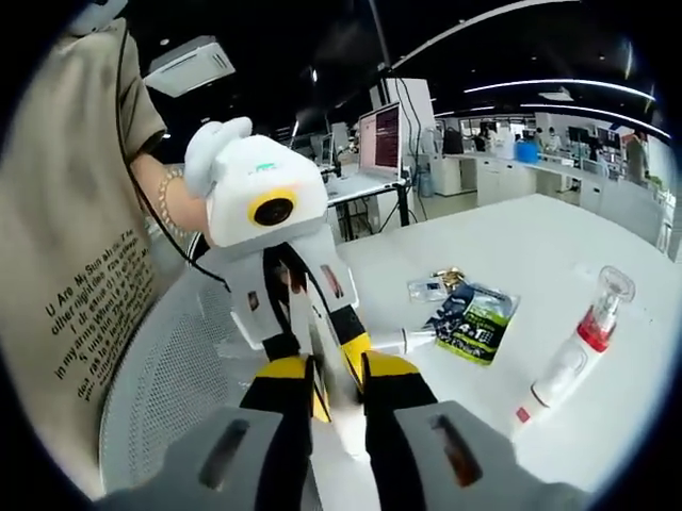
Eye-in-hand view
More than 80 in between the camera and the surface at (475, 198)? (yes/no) yes
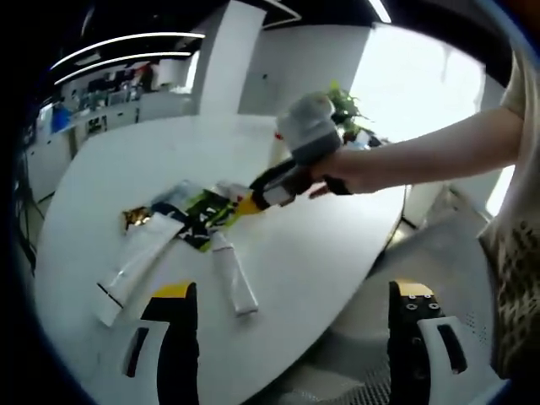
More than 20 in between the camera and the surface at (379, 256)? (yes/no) no
